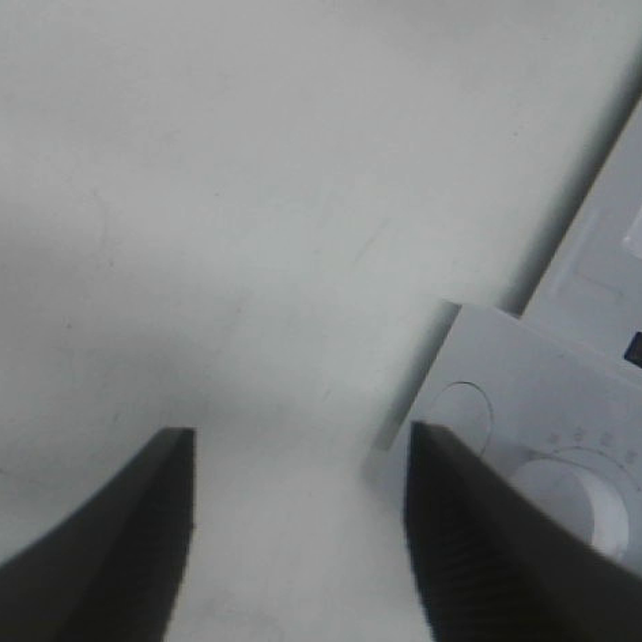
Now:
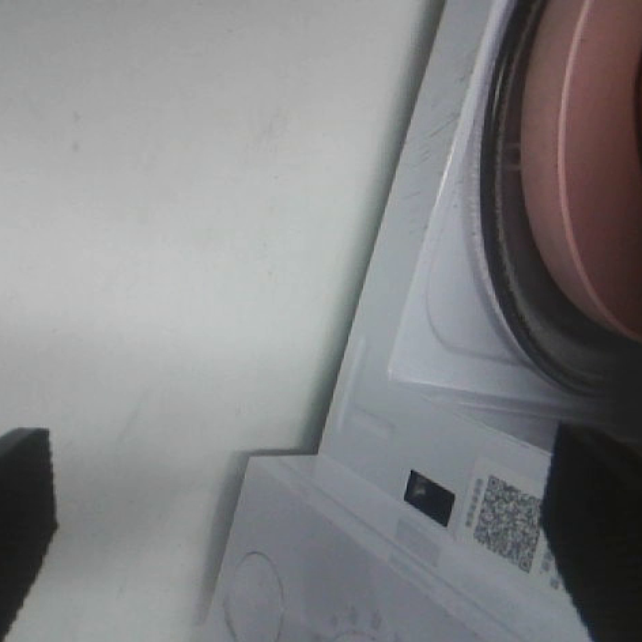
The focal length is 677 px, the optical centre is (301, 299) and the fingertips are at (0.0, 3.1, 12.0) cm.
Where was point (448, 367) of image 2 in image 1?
out of view
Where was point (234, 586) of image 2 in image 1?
[432, 412]
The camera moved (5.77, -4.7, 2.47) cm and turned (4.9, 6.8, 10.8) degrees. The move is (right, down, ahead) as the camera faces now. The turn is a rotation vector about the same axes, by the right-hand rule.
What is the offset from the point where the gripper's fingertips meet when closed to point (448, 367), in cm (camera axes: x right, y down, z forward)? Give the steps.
Match in image 1: out of view, so can't triangulate
Depth by eye ≈ 28.5 cm
Right of the camera = (x − centre x) × depth ÷ focal length = (448 − 301) × 28.5 ÷ 677 = 6.2 cm
Down from the camera = (y − centre y) × depth ÷ focal length = (367 − 299) × 28.5 ÷ 677 = 2.9 cm
Offset = (right, down, depth) − fingertips = (6.2, 2.9, 28.5) − (0.0, 3.1, 12.0) = (6.2, -0.2, 16.5) cm
Between the fingers? no
